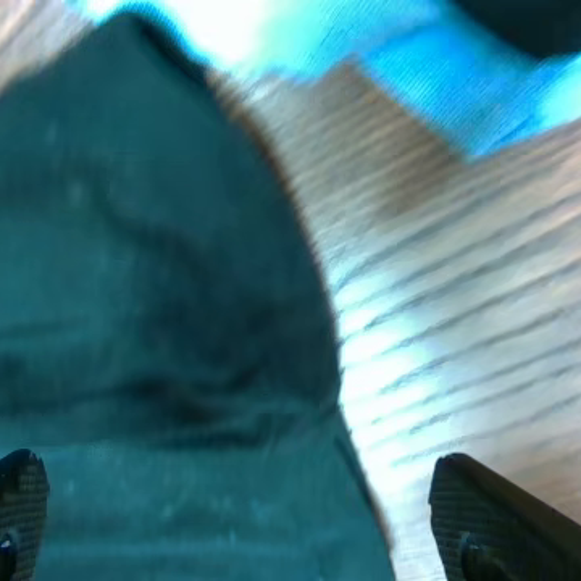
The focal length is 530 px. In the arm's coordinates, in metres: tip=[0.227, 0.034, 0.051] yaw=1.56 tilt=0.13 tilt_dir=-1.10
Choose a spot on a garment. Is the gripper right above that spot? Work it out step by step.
Garment: pixel (42, 292)
Spot straight below the gripper: (264, 308)
Gap right in the image ≈ -0.067 m
Gap up in the image ≈ -0.001 m
Image right, in the arm's axes = (cos(yaw), sin(yaw)) = (cos(1.56), sin(1.56)) = (0.011, 1.000)
Image up, in the arm's axes = (-sin(yaw), cos(yaw)) = (-1.000, 0.011)
Move = gap right · image right + gap up · image up = -0.067 · (0.011, 1.000) + (-0.001) · (-1.000, 0.011) = (0.000, -0.067) m
Goal = tip + move = (0.227, 0.034) + (0.000, -0.067) = (0.227, -0.033) m
Distance to move = √(0.000² + (-0.067)²) = 0.067 m
Lined up (within 0.02 m)? 0.067 ≥ 0.02, so no
